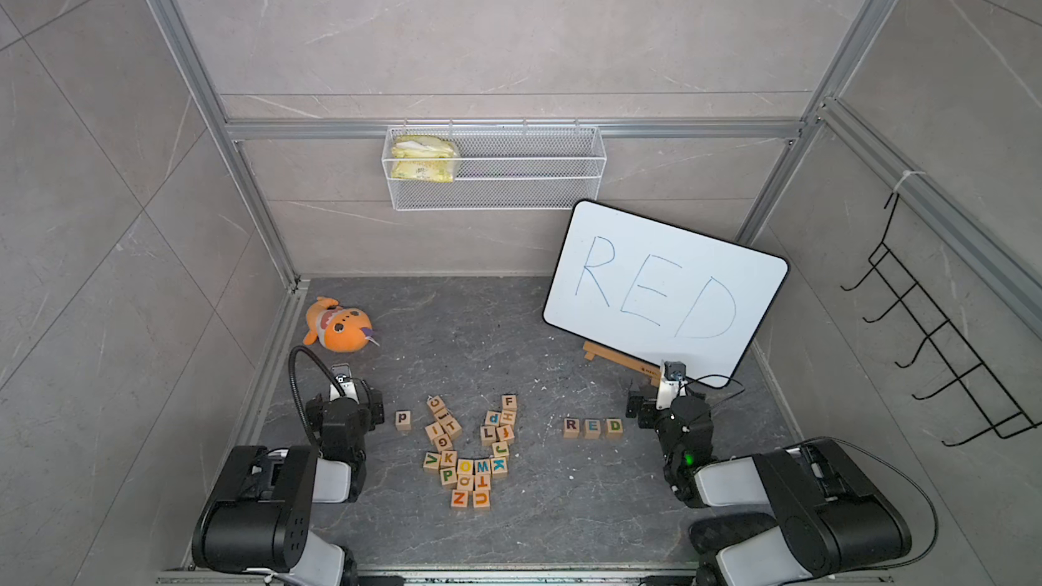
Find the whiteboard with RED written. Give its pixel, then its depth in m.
(652, 290), 0.946 m
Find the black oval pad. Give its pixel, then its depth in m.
(712, 535), 0.787 m
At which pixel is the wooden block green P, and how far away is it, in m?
(448, 476), 0.862 m
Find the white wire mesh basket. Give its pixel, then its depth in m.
(420, 177), 0.881 m
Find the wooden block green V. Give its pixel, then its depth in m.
(431, 460), 0.881 m
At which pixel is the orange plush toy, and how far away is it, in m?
(335, 327), 1.014 m
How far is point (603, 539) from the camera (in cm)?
81.9
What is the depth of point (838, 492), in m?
0.508
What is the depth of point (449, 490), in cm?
85.6
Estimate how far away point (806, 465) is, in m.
0.528
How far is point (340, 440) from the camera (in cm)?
72.4
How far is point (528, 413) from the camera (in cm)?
97.5
